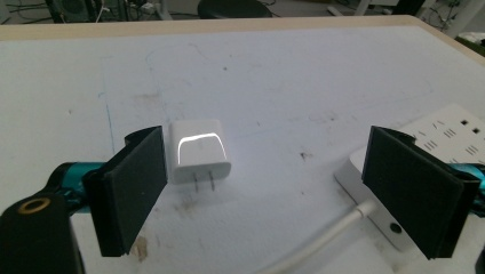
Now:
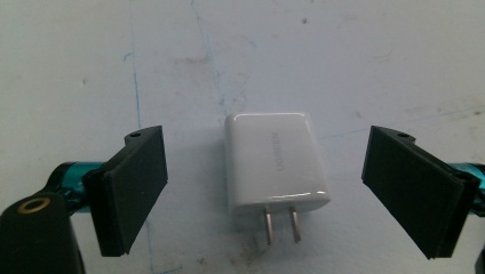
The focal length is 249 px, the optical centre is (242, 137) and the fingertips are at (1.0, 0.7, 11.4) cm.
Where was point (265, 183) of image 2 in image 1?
[192, 156]
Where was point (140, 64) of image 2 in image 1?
[110, 99]
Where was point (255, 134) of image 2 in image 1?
[186, 130]
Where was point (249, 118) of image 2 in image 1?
[183, 123]
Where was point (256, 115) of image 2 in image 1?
[187, 121]
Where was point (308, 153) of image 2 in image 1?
[218, 140]
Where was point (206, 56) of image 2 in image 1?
[157, 93]
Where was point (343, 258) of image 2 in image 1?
[245, 202]
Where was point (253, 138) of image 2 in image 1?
[185, 133]
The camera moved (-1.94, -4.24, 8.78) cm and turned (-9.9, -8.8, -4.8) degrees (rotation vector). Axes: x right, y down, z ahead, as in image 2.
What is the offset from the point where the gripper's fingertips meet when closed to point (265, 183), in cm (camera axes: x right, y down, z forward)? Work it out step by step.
Match in image 1: (192, 156)
Lens distortion: small
With the camera's turn undone = (192, 156) rotated by (9.9, 8.8, 4.8) degrees = (231, 110)
Parallax in y = 110 - 183 = -73 px
Pixels from centre = 110 - 137 = -27 px
Depth = (focal length × move down - pixels from centre × move ahead) / parallax = (249 × (-4.24) - (-27) × 8.78) / (-73) = (-1055.76 - (-237.06)) / (-73) = -818.7 / (-73) = 11.2 cm
Right of the camera = (x - centre x) × depth / focal length = (265 - 242) × 11.2 / 249 = 1.0 cm
Down from the camera = (y - centre y) × depth / focal length = (183 - 137) × 11.2 / 249 = 2.1 cm
Offset = (right, down, depth) - fingertips = (1.0, 2.1, 11.2) - (1.0, 0.7, 11.4) = (0.0, 1.4, -0.2) cm
Would closing now pinch that exact spot? maybe
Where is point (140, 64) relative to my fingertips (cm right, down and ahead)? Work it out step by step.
Match in image 1: (110, 99)
Lens distortion: small
With the camera's turn undone = (110, 99) rotated by (9.9, 8.8, 4.8) degrees = (156, 48)
Parallax in x = 156 - 140 = 16 px
Pixels from centre = 156 - 242 = -86 px
Depth = (focal length × move right - pixels from centre × move ahead) / parallax = (249 × (-1.94) - (-86) × 8.78) / 16 = (-483.06 - (-755.08)) / 16 = 272.02 / 16 = 17.0 cm
Right of the camera = (x - centre x) × depth / focal length = (140 - 242) × 17.0 / 249 = -7.0 cm
Down from the camera = (y - centre y) × depth / focal length = (64 - 137) × 17.0 / 249 = -5.0 cm
Offset = (right, down, depth) - fingertips = (-7.0, -5.0, 17.0) - (1.0, 0.7, 11.4) = (-8.0, -5.7, 5.6) cm
Would closing now pinch that exact spot? no
